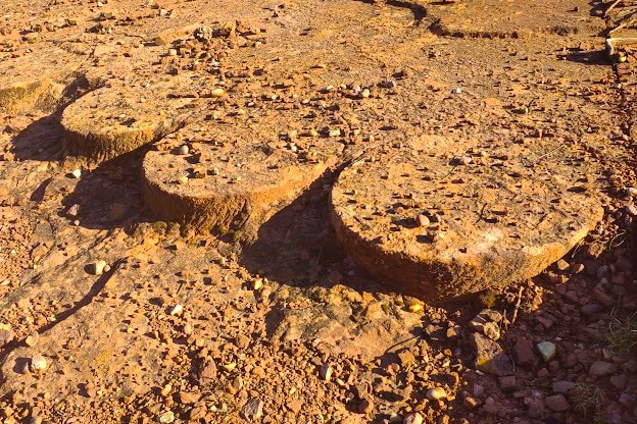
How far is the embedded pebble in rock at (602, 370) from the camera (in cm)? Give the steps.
Endpoints: (589, 369), (615, 369)
Real size ≈ 8.5 cm
Apparent size = 615 - 589 = 26 px
Focal length ≈ 630 px
Depth = focal length · real size / apparent size = 630 · 8.5 / 26 = 206.0 cm
